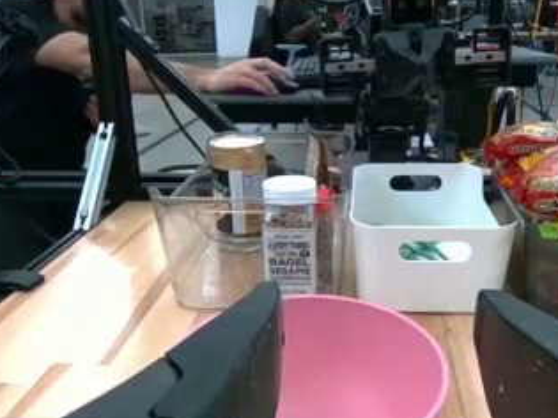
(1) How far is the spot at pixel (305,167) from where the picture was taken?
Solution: 71 centimeters.
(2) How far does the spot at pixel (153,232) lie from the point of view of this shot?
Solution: 69 centimeters.
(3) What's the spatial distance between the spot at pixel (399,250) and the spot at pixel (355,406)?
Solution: 15 centimeters.
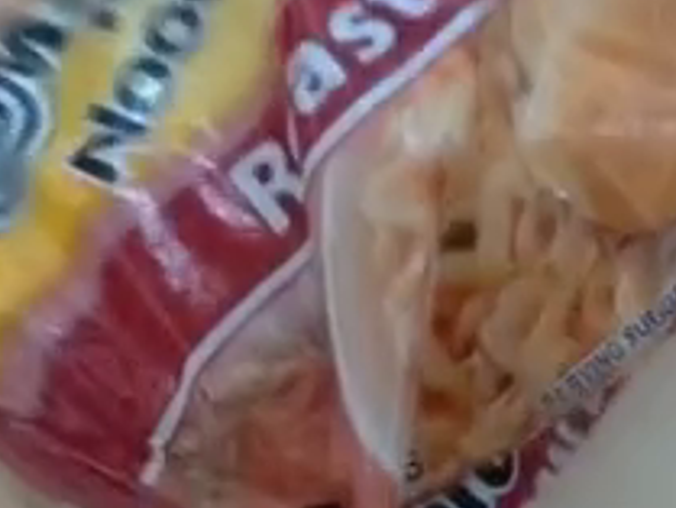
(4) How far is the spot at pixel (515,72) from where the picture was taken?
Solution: 12 centimeters.
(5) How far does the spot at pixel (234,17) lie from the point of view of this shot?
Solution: 12 centimeters.
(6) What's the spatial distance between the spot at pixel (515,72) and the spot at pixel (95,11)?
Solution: 5 centimeters.
